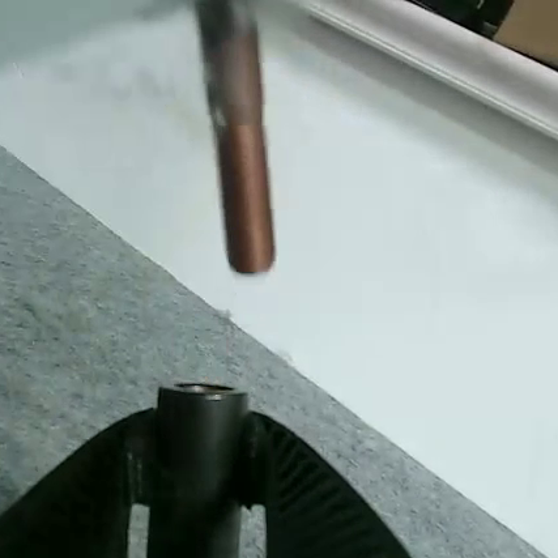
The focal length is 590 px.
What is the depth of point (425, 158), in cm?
40.9
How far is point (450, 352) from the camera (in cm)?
42.0
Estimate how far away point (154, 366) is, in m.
0.378
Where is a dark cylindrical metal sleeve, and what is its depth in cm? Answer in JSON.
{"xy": [199, 418], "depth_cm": 11.7}
